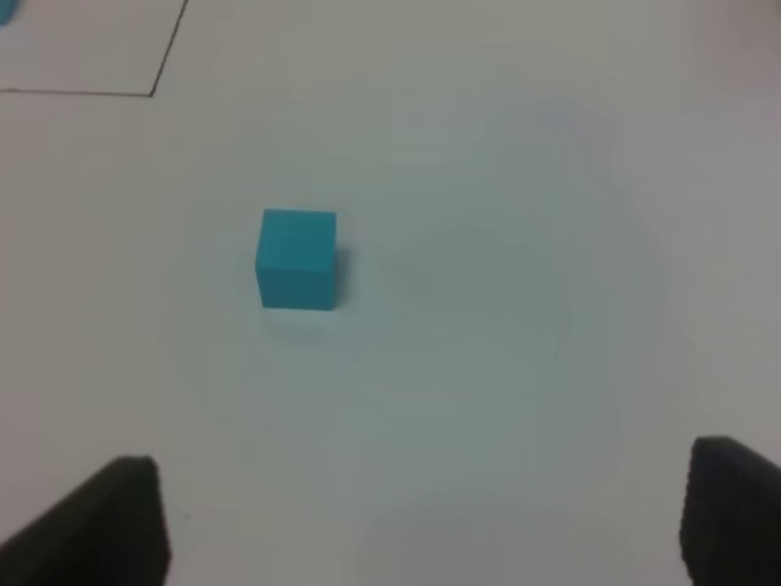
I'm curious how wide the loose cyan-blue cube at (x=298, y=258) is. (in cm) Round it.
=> 4 cm
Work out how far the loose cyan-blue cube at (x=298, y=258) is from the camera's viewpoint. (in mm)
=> 392 mm
